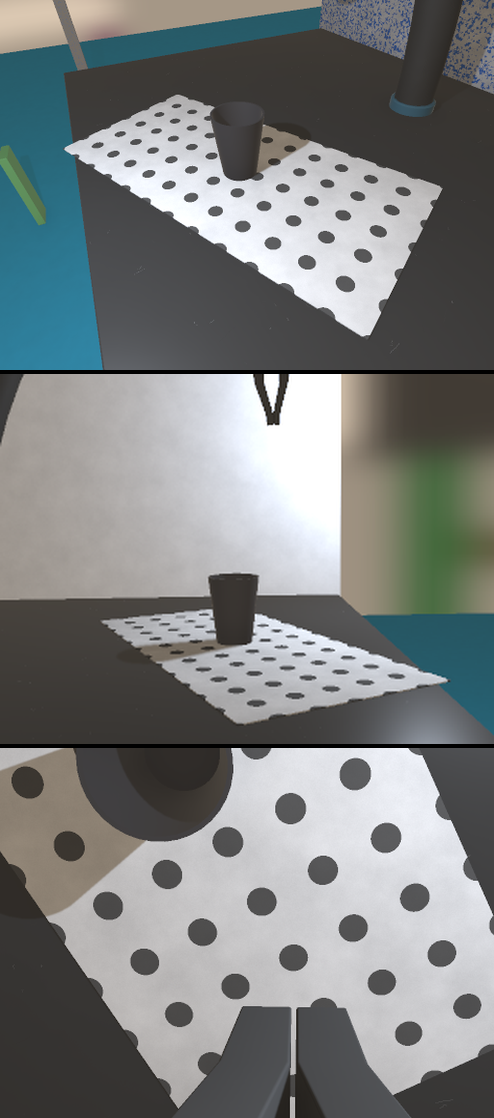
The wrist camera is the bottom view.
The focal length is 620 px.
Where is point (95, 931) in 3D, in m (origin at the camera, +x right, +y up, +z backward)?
(-0.114, 0.001, -0.474)

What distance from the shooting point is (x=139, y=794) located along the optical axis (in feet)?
1.276

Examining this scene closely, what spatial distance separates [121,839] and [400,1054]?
0.911 feet

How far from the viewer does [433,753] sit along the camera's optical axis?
421mm

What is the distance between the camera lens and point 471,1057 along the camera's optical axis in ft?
1.638

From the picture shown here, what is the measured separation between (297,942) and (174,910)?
9.6cm

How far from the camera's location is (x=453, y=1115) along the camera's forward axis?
0.520 metres

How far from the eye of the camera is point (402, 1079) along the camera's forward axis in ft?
1.668

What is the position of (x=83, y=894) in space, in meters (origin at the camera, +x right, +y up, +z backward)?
(-0.121, 0.028, -0.465)

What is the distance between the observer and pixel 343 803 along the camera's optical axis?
1.422 ft

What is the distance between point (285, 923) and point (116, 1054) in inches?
6.98

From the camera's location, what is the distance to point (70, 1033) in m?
0.507

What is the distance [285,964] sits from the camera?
47.7cm

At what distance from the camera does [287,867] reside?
451 millimetres

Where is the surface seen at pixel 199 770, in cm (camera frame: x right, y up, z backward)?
(-3.3, 11.3, -42.6)
